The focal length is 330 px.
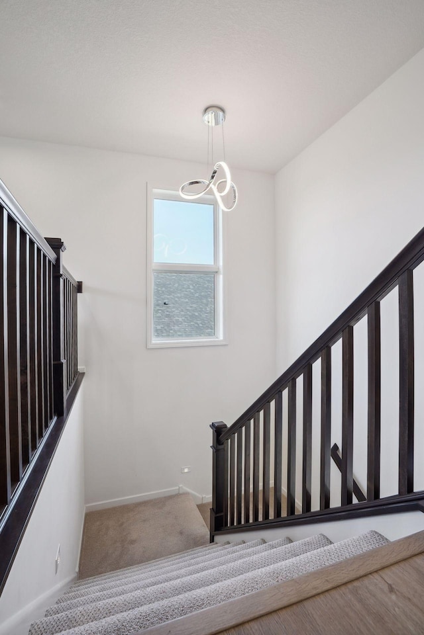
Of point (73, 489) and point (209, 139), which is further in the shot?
point (209, 139)

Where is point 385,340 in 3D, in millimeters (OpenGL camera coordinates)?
(1206, -159, -2256)

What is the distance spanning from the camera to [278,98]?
2.45 m

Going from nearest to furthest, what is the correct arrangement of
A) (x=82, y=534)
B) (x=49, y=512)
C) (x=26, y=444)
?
1. (x=26, y=444)
2. (x=49, y=512)
3. (x=82, y=534)

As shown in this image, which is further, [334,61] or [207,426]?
[207,426]

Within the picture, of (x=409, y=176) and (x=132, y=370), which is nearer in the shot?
(x=409, y=176)

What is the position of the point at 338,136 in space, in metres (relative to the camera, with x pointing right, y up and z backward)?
(1.07, 1.53, -2.74)

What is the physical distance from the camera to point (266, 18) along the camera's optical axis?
5.85 ft

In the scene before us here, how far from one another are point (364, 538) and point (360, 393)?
5.32ft

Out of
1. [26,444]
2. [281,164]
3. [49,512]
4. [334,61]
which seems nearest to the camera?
[26,444]

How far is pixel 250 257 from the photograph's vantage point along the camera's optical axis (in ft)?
12.1

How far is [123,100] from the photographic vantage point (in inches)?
96.2

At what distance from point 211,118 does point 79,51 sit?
3.33 feet

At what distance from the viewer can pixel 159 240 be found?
11.3 ft

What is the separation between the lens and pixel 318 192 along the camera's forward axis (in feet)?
9.93

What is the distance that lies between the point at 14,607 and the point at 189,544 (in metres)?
2.11

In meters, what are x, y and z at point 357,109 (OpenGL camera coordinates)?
(1.13, 1.63, -2.54)

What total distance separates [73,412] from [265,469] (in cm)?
128

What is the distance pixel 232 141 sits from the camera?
3021mm

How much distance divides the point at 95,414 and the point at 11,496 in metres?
2.36

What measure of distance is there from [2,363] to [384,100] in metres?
2.81

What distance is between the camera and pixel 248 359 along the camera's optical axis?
12.1 feet

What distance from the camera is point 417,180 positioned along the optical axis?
2.07 meters
